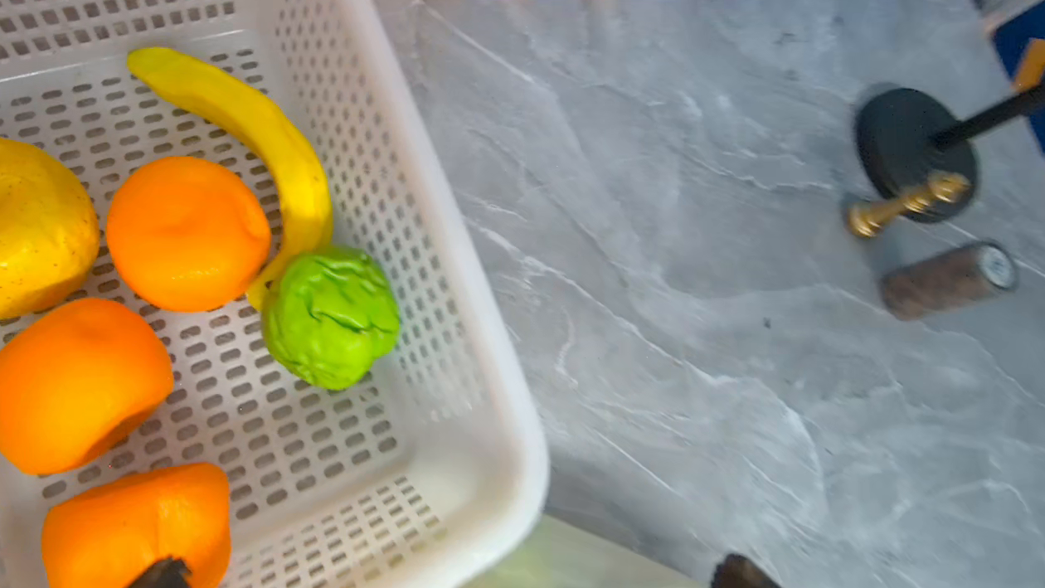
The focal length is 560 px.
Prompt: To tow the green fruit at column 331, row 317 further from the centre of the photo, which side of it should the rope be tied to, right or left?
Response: Left

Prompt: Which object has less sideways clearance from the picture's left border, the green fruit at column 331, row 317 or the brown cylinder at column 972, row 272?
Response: The green fruit

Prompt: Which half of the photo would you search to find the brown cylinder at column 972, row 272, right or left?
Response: Right

